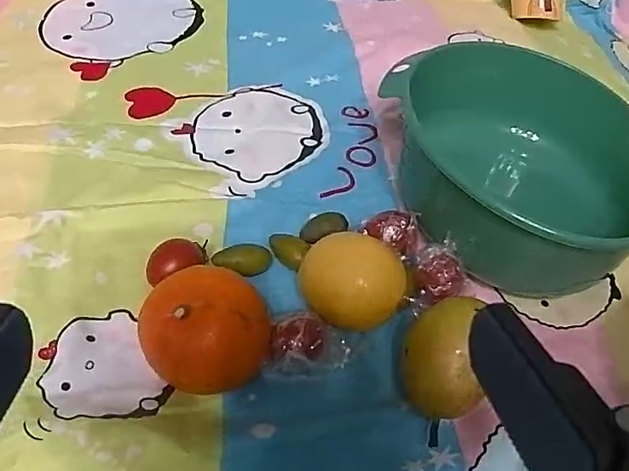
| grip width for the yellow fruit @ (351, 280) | 5.8 centimeters |
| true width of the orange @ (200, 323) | 6.2 centimeters |
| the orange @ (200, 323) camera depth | 22.7 centimeters |
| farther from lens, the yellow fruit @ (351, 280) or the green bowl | the green bowl |
